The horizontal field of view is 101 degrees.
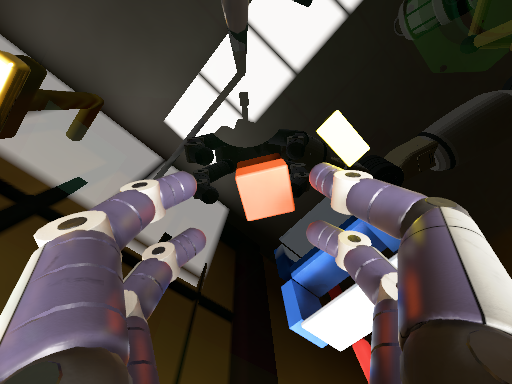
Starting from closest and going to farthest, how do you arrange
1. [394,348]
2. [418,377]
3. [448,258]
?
[418,377], [448,258], [394,348]

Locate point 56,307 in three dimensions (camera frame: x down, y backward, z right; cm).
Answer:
(3.2, -5.7, -5.4)

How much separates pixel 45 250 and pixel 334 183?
0.524 ft

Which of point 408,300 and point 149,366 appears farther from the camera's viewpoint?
point 149,366

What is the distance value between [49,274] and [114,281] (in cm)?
1.9

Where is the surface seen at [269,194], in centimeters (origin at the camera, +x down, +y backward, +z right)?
(0.3, -22.2, 1.4)

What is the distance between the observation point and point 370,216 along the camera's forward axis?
5.02 inches

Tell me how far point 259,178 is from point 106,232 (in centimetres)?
13.8

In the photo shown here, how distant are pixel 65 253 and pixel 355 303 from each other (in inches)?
9.51

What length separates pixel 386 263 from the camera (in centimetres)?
15.0

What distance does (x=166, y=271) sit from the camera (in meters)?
0.16

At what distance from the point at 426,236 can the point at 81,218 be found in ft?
0.51

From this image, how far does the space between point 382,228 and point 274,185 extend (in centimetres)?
11.3

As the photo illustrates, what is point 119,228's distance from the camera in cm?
11.5

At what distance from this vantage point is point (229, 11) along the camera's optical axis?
14.9 cm

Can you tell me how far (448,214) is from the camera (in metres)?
0.09

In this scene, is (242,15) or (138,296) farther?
(242,15)

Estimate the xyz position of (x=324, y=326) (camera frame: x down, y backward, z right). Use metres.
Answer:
(0.147, -0.229, 0.075)

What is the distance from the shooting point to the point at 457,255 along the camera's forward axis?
68 millimetres

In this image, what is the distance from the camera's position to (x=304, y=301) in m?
0.28

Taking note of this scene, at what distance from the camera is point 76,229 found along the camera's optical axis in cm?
9.7

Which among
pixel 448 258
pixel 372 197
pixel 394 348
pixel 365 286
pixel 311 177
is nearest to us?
pixel 448 258
